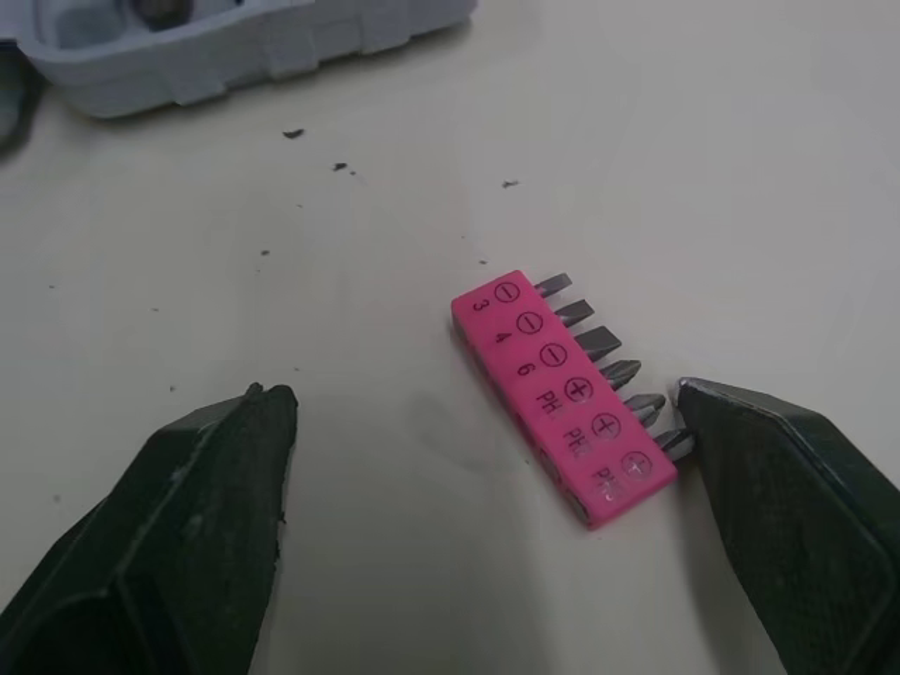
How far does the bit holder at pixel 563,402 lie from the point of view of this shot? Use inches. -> 3.6 in
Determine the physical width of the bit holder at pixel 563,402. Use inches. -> 0.7 in
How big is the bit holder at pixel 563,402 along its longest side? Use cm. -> 4.6 cm
